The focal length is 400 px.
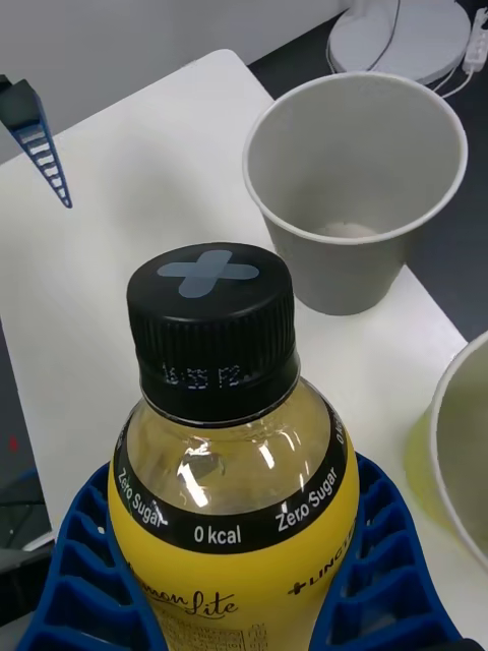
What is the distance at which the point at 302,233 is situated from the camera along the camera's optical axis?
0.35 m

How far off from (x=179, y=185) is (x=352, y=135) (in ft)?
1.08

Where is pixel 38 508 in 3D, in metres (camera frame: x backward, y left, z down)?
(-1.074, 0.548, 0.488)

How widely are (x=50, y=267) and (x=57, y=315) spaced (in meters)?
0.10

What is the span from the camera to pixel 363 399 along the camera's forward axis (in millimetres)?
515

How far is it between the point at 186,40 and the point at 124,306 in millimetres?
1431

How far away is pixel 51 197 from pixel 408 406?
2.317 ft

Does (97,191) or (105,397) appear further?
(97,191)

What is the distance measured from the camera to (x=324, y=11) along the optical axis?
1759 millimetres

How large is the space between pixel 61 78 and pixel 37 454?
4.733 feet

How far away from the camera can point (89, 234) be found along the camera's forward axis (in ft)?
2.29

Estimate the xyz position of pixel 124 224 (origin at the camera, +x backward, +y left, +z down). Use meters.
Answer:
(-0.691, 0.200, -0.181)

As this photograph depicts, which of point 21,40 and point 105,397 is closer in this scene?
point 105,397

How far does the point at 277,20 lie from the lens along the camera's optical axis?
5.493ft

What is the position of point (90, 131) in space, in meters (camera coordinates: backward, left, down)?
(-0.792, 0.298, -0.394)

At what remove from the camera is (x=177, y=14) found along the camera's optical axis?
4.784ft

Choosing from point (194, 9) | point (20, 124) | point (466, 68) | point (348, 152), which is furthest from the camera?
point (466, 68)

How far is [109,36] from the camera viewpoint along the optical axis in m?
1.40

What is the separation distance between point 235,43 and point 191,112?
47.24 inches

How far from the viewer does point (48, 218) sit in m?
0.73

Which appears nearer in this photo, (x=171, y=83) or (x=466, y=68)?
(x=171, y=83)

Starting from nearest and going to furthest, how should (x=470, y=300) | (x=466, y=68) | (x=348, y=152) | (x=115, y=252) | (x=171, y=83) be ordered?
(x=348, y=152) < (x=115, y=252) < (x=171, y=83) < (x=470, y=300) < (x=466, y=68)

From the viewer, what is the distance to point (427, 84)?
160.3 centimetres
